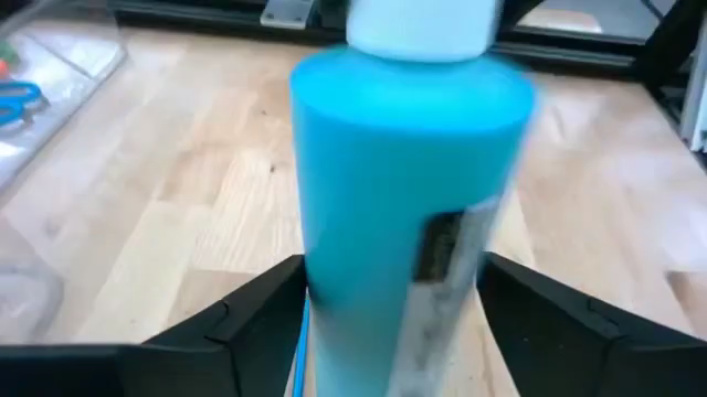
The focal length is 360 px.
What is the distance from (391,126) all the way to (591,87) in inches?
16.66

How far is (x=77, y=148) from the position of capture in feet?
0.92

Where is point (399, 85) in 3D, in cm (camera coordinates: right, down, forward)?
(0.8, -2.2, 6.7)

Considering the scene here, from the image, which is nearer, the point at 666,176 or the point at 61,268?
the point at 61,268

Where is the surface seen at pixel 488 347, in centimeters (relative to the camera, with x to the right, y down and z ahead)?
(7.8, 8.6, 20.9)

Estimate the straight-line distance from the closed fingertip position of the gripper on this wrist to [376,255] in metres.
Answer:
0.03

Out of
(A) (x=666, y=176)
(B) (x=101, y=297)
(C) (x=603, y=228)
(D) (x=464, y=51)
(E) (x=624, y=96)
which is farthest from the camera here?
(E) (x=624, y=96)

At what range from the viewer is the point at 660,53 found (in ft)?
1.28

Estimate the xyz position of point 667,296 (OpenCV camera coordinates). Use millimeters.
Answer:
(209, 63, 238)

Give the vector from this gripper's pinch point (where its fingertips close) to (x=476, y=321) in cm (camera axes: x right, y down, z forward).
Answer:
(6.3, 5.4, 10.9)

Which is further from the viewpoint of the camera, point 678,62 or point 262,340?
point 678,62

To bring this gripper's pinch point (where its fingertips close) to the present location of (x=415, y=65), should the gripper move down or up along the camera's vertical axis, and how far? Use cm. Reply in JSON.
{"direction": "up", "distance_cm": 4.6}

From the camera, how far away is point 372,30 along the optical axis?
0.07 m

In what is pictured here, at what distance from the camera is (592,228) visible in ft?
0.88

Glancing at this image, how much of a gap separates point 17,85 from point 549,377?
433 millimetres

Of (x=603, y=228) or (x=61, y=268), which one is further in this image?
(x=603, y=228)

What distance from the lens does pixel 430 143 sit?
2.52 inches

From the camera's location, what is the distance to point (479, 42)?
0.07 m

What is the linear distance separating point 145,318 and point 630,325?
8.96 inches

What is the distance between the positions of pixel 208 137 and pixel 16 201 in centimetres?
13.5

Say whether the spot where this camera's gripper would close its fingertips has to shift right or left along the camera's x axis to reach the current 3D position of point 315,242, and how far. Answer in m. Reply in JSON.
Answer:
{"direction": "left", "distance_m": 0.020}

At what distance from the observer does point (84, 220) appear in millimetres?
242

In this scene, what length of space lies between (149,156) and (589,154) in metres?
0.37

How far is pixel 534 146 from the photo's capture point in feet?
1.05

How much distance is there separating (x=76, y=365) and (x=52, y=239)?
25.9 cm

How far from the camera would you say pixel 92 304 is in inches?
8.20

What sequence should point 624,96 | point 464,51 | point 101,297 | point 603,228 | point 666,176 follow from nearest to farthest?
1. point 464,51
2. point 101,297
3. point 603,228
4. point 666,176
5. point 624,96
